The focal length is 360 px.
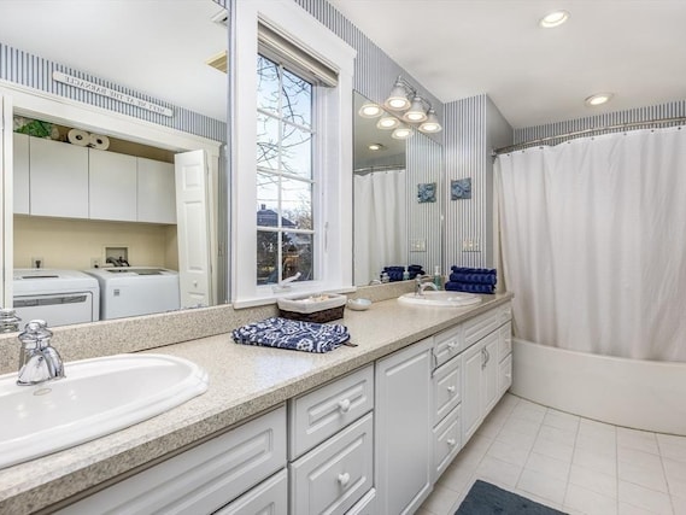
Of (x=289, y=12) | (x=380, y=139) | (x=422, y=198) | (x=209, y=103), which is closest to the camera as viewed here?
(x=209, y=103)

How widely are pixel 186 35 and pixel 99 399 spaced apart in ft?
3.80

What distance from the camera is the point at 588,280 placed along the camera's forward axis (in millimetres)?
2644

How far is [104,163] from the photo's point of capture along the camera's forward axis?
1.03 meters

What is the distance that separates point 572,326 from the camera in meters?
2.69

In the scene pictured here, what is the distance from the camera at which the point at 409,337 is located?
4.28ft

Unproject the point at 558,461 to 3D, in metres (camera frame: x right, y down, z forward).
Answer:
(1.20, 1.14, 2.00)

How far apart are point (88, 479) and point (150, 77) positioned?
1.10m

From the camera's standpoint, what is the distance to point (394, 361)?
1.27 metres

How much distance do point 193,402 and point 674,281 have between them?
299 centimetres

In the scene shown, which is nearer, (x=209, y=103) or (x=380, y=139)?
(x=209, y=103)

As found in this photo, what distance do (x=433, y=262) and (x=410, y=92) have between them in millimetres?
1260

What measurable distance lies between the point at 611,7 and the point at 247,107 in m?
1.91

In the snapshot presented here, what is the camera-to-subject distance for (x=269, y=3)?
4.75ft

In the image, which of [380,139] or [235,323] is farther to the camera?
[380,139]

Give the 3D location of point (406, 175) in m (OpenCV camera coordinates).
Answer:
(0.47, -0.60, 2.62)

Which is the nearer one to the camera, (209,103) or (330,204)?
(209,103)

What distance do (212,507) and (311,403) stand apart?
1.00 ft

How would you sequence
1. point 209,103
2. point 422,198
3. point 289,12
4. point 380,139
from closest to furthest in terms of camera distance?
point 209,103
point 289,12
point 380,139
point 422,198

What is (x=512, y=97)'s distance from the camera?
286 cm

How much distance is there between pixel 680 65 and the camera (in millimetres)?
2361

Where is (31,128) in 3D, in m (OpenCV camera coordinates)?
(-0.77, -0.32, 0.88)

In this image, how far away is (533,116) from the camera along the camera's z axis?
3.28 metres
